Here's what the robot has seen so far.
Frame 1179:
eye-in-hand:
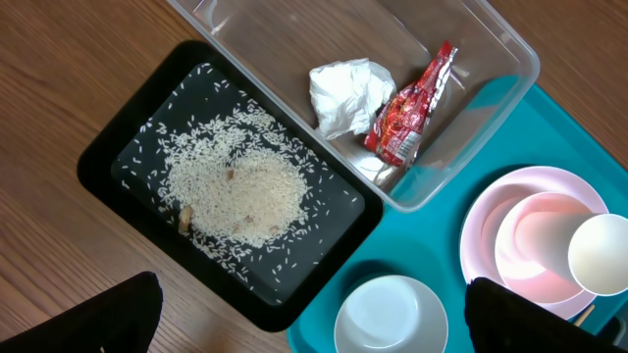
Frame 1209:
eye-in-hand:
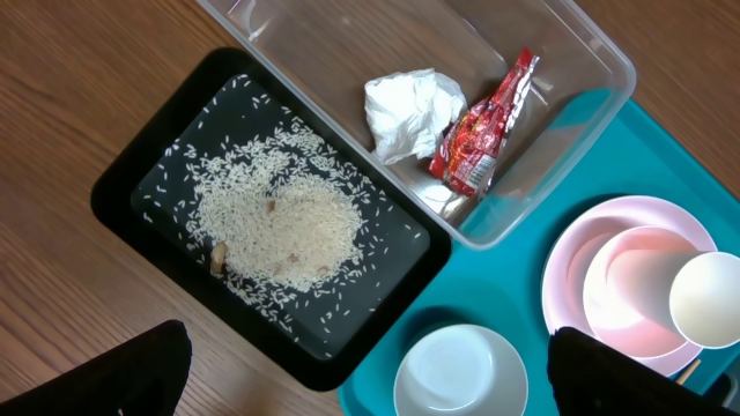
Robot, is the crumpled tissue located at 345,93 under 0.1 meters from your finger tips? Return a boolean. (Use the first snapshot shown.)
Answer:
False
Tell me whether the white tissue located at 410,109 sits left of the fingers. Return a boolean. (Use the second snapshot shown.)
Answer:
False
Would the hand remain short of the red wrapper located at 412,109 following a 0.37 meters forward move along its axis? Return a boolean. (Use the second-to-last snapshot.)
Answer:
False
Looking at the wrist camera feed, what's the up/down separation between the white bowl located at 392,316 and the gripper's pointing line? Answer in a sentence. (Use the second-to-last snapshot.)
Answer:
In the wrist camera image, the vertical offset of the white bowl located at 392,316 from the gripper's pointing line is 0.24 meters down.
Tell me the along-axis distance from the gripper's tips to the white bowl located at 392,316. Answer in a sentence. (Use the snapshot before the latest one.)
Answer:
In the gripper's forward direction, the gap from the tips to the white bowl located at 392,316 measures 0.19 meters.
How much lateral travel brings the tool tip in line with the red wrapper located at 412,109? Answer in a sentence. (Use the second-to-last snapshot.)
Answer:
The left/right gap between the gripper fingers and the red wrapper located at 412,109 measures 0.10 meters to the right.
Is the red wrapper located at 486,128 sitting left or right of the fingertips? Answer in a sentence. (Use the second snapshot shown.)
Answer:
Horizontally, the red wrapper located at 486,128 is offset from the gripper to the right.
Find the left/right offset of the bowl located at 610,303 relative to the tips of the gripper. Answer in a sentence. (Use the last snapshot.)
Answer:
Lining my fingers up with the bowl located at 610,303 takes a sideways move of 0.23 meters to the right.
